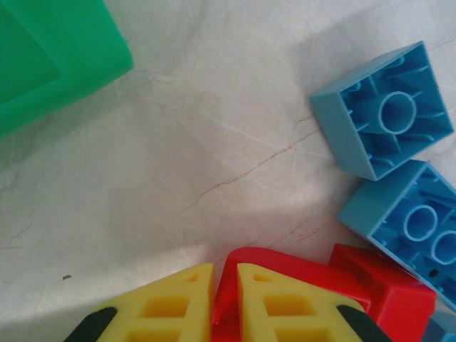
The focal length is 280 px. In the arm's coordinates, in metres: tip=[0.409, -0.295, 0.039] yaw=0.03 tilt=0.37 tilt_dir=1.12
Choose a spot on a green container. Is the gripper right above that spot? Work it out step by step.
Green container: at (50, 57)
Where the gripper would land: (225, 275)
Gap right in the image ~ -0.040 m
Gap up in the image ~ 0.063 m
Image right, in the arm's axes = (cos(yaw), sin(yaw)) = (cos(0.03), sin(0.03)) = (1.000, 0.030)
Image up, in the arm's axes = (-sin(yaw), cos(yaw)) = (-0.030, 1.000)
Move = gap right * image right + gap up * image up = -0.040 * (1.000, 0.030) + 0.063 * (-0.030, 1.000) = (-0.042, 0.062) m
Goal = tip + move = (0.409, -0.295) + (-0.042, 0.062) = (0.367, -0.233) m
Distance to move = sqrt((-0.042)**2 + 0.062**2) = 0.075 m
Lined up (within 0.02 m)? 0.075 >= 0.02, so no
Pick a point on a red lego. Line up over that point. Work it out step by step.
Red lego: at (299, 266)
Where the gripper would land: (225, 275)
Gap right in the image ~ 0.027 m
Gap up in the image ~ 0.000 m
Image right, in the arm's axes = (cos(yaw), sin(yaw)) = (cos(0.03), sin(0.03)) = (1.000, 0.030)
Image up, in the arm's axes = (-sin(yaw), cos(yaw)) = (-0.030, 1.000)
Move = gap right * image right + gap up * image up = 0.027 * (1.000, 0.030) + 0.000 * (-0.030, 1.000) = (0.027, 0.001) m
Goal = tip + move = (0.409, -0.295) + (0.027, 0.001) = (0.436, -0.294) m
Distance to move = sqrt(0.027**2 + 0.001**2) = 0.027 m
Lined up before moving (within 0.02 m)? 0.027 >= 0.02, so no
